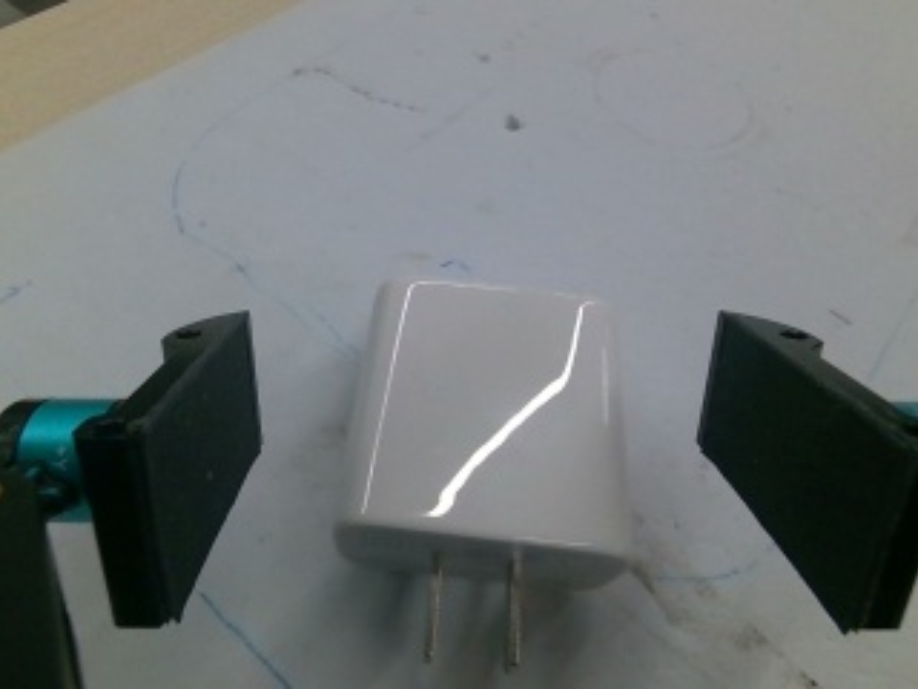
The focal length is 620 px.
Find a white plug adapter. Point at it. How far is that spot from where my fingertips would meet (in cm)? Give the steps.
Where the fingertips would meet: at (481, 380), depth ~ 11.2 cm
White plug adapter: at (486, 495), depth ~ 9.8 cm
Ahead = object depth - fingertip depth = 9.8 - 11.2 = -1.4 cm
Right of the fingertips ~ -0.1 cm
Down from the fingertips ~ 1.7 cm
Distance = sqrt(ahead**2 + right**2 + down**2) = sqrt((-1.4)**2 + (-0.1)**2 + 1.7**2) = 2.2 cm
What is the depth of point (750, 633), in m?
0.104
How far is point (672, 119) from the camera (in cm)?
18.8
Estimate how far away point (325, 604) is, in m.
0.105
